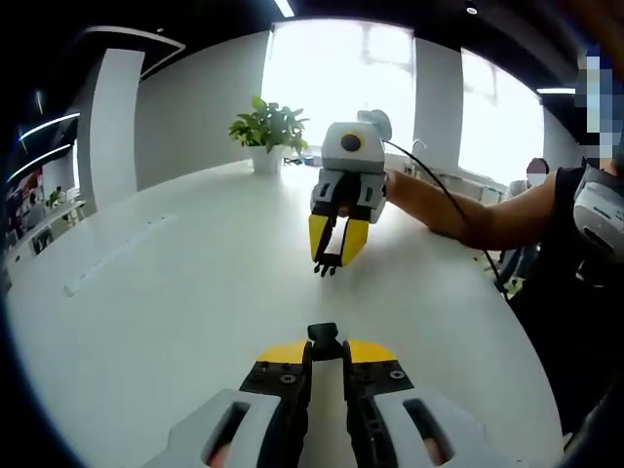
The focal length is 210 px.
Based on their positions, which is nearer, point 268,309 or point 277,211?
point 268,309

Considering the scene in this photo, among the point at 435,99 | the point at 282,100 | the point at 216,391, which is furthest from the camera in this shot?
the point at 282,100

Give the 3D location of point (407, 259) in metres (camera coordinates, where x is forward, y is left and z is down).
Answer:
(0.265, -0.116, 0.019)

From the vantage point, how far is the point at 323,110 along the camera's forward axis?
1992 millimetres

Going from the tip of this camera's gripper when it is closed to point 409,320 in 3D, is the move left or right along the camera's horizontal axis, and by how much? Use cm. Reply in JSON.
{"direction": "right", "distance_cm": 8.3}

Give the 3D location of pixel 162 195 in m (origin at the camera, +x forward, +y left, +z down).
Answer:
(0.553, 0.558, -0.176)

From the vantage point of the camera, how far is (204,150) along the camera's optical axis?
213.0cm

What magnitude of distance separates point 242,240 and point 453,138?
8.352 ft

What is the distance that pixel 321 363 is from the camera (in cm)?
13.2

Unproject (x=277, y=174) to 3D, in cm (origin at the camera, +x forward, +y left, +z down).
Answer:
(83.3, 18.8, -30.5)

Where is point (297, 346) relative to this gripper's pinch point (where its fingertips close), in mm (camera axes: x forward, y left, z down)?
(-25, 10, 2)

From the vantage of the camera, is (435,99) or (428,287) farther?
(435,99)

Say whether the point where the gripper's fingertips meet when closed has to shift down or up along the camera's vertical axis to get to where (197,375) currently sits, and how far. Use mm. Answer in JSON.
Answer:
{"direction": "down", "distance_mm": 42}

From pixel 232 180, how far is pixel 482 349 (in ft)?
2.732

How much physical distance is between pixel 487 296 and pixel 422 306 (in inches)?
4.22

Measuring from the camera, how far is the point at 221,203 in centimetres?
45.5

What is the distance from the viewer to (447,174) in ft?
6.331

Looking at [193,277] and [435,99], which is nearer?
[193,277]

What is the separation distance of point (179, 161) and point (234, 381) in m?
3.063

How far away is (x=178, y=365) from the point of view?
10.9 centimetres

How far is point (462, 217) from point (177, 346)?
432 millimetres

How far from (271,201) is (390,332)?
15.63 inches

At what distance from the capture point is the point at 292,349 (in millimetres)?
96

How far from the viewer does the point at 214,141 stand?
208.6 centimetres

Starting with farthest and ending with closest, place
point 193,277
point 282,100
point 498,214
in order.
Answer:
point 282,100
point 498,214
point 193,277

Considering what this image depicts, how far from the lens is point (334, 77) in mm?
1779

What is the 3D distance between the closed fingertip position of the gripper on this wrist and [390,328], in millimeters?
76
